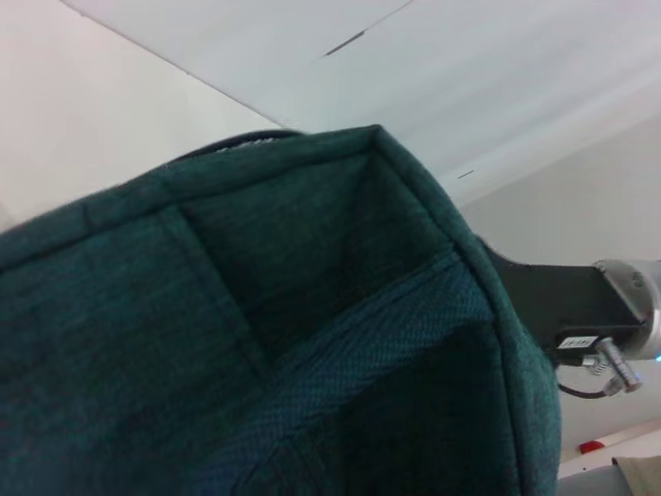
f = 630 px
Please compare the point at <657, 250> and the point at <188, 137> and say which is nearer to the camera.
point at <188, 137>

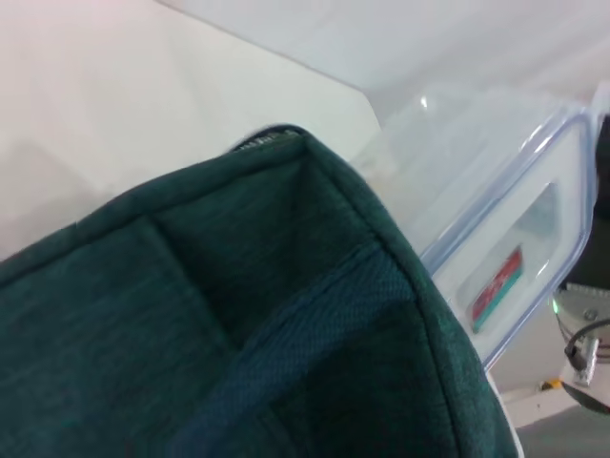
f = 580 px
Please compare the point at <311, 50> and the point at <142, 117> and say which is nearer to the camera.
point at <142, 117>

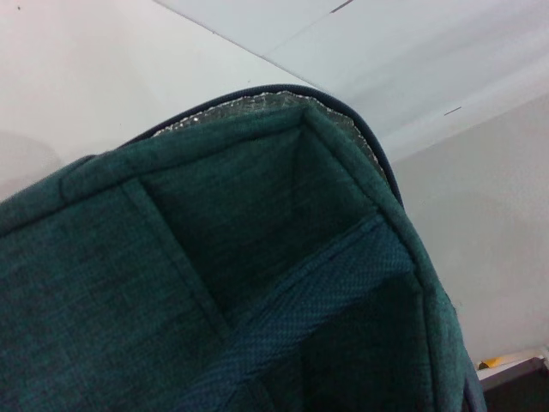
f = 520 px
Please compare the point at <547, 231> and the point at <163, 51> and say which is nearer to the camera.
point at <163, 51>

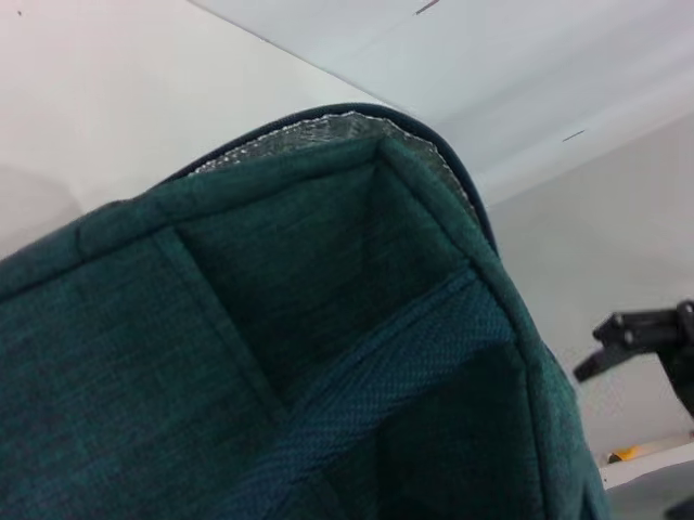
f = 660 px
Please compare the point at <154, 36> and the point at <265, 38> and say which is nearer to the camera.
point at <154, 36>

